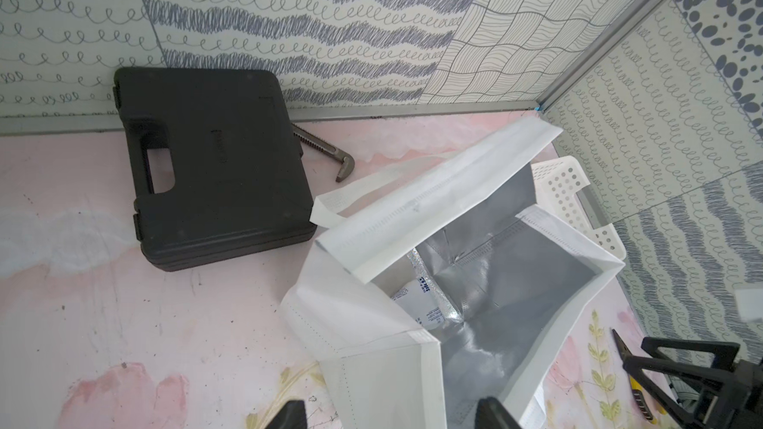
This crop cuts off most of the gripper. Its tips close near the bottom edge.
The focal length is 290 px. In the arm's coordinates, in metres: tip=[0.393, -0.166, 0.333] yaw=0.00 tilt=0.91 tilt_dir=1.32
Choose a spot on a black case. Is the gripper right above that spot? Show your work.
Black case: pixel (234, 208)
Spot straight below the gripper: (314, 392)
Error right in the picture ≈ -0.116 m
Error up in the picture ≈ 0.185 m
Picture right, in the arm's axes = (cos(yaw), sin(yaw)) = (cos(0.00), sin(0.00)) = (1.000, 0.000)
Picture up, in the arm's axes = (-sin(yaw), cos(yaw)) = (0.000, 1.000)
Move = error right · picture right + error up · picture up = -0.116 · (1.000, 0.000) + 0.185 · (0.000, 1.000) = (-0.116, 0.185) m
Goal = tip + move = (0.393, -0.166) + (-0.116, 0.185) = (0.277, 0.019) m
Length of the move = √((-0.116)² + 0.185²) = 0.218 m
Lined up (within 0.02 m)? 0.218 ≥ 0.02, so no
